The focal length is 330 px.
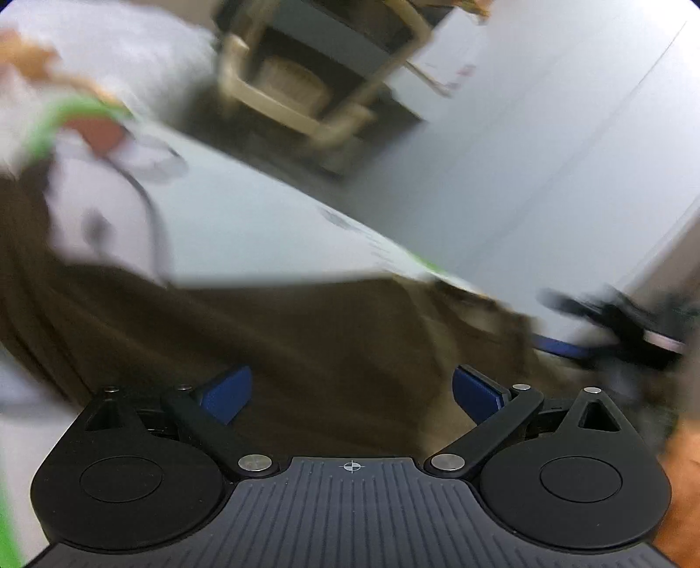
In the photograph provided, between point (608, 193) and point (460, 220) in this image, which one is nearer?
point (608, 193)

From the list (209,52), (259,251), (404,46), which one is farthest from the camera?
(404,46)

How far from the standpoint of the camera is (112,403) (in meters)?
0.074

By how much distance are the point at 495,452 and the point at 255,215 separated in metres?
0.173

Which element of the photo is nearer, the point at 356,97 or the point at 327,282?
the point at 327,282

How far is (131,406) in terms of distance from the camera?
7.5cm

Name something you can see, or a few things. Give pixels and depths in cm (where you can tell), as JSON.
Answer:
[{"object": "white mat", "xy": [245, 236], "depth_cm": 17.4}, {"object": "chair", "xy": [306, 83], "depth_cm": 82.3}, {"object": "brown sweater", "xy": [306, 341]}]

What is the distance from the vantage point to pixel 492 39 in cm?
111.8

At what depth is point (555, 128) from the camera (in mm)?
820

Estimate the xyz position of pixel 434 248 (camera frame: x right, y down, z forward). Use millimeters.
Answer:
(294, -152, 1177)

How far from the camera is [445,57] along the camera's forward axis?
124.5 cm

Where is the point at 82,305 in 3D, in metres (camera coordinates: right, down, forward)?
(-0.103, 0.006, 0.094)

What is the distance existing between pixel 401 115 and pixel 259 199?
1661 mm

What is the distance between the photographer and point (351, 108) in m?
0.894

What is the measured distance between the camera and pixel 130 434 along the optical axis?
61 mm

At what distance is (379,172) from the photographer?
1637 millimetres

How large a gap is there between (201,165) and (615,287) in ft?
2.790

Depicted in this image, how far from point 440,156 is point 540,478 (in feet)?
4.554
